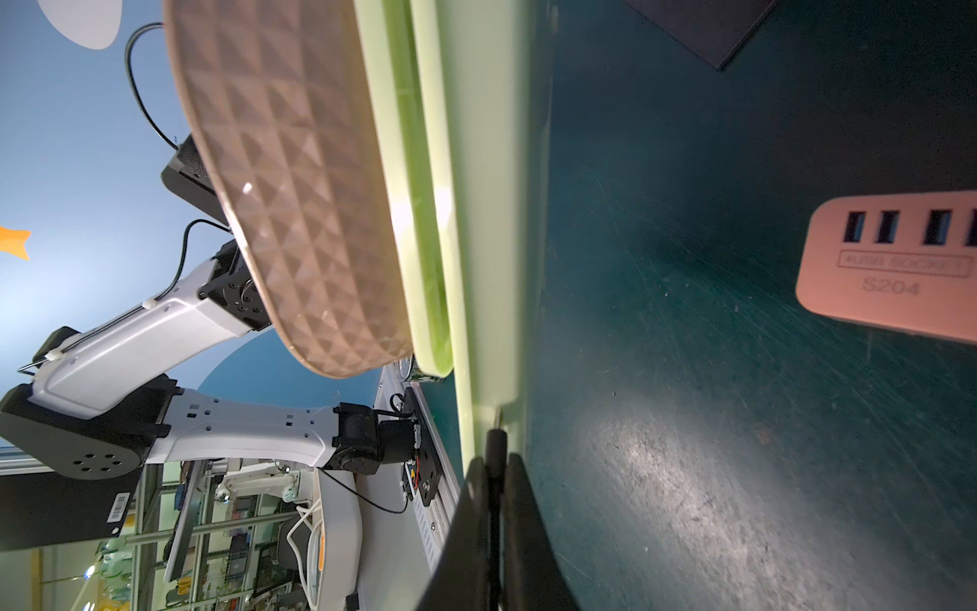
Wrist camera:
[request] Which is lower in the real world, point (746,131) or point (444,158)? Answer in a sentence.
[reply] Of point (746,131) and point (444,158), point (746,131) is lower.
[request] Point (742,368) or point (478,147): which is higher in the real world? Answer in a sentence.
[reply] Of point (742,368) and point (478,147), point (478,147) is higher.
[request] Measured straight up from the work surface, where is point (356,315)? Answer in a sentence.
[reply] Relative to the work surface, the height of point (356,315) is 21.3 cm.
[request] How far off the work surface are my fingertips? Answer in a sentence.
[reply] To bring its tips level with the work surface, the hand must descend 17.5 cm.
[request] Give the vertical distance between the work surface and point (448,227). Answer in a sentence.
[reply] Measured up from the work surface, point (448,227) is at 20.2 cm.
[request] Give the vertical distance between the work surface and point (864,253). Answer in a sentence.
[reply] Relative to the work surface, the height of point (864,253) is 2.9 cm.
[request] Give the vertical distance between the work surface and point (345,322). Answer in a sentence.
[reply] Point (345,322) is 21.5 cm above the work surface.
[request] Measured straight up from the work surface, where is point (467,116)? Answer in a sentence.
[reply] Relative to the work surface, the height of point (467,116) is 20.5 cm.
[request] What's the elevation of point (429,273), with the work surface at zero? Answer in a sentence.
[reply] Point (429,273) is 20.1 cm above the work surface.
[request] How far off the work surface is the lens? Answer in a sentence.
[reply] The camera is 23.1 cm above the work surface.
